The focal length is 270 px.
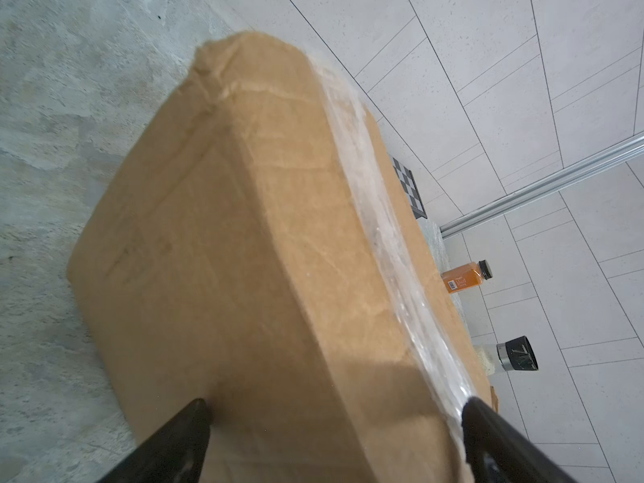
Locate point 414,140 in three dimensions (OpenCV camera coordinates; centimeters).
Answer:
(20.7, -20.6, 60.0)

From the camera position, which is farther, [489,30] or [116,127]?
[489,30]

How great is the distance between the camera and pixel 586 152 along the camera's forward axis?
63.7 cm

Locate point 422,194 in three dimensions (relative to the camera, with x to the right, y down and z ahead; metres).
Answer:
(0.282, -0.120, 0.747)

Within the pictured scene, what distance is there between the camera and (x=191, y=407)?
86 mm

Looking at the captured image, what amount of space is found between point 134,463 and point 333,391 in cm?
5.0

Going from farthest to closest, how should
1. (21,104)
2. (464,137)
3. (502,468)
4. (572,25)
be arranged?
(464,137) → (572,25) → (21,104) → (502,468)

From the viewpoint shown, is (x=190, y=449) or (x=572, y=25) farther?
(x=572, y=25)

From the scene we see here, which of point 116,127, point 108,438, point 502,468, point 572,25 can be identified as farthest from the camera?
point 572,25

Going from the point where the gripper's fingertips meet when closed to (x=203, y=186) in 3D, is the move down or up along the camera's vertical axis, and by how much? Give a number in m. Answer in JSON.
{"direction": "up", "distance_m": 0.070}

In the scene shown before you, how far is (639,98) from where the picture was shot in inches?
20.63

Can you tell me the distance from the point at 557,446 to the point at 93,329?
84.3 centimetres

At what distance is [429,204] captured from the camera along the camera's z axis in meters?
0.787

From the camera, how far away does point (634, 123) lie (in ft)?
1.871

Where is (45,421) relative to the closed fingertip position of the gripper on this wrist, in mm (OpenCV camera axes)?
(-141, 27, 44)

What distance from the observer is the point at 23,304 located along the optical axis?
148mm

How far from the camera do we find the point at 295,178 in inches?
3.05

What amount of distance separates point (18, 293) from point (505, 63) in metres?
0.659

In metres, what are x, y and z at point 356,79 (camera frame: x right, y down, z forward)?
(0.063, -0.266, 0.492)

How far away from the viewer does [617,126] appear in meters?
0.575

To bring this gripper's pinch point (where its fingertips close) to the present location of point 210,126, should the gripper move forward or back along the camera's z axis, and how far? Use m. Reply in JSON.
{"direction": "back", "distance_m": 0.020}

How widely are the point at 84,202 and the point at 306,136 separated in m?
0.181

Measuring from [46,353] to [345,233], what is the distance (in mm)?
173

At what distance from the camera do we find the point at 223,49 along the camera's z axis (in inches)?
2.94

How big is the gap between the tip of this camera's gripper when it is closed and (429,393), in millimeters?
38

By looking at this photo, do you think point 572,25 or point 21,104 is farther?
point 572,25

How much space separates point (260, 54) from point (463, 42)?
50.8 centimetres
